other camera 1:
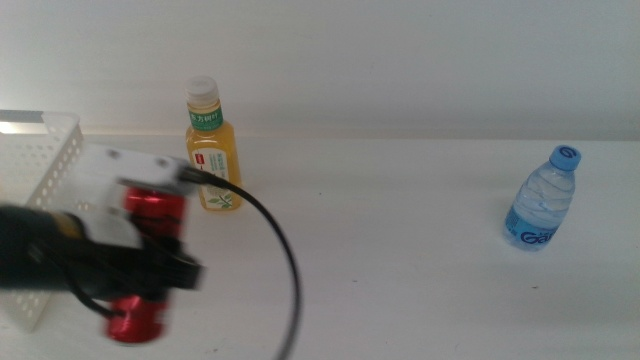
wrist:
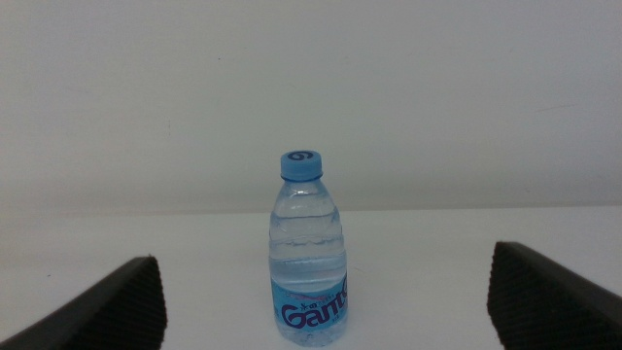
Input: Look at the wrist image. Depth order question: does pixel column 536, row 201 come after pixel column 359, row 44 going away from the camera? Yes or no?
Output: yes
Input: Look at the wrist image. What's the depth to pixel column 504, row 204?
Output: 0.663m
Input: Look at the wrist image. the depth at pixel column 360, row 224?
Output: 0.565m
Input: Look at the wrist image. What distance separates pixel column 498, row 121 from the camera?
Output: 0.611m
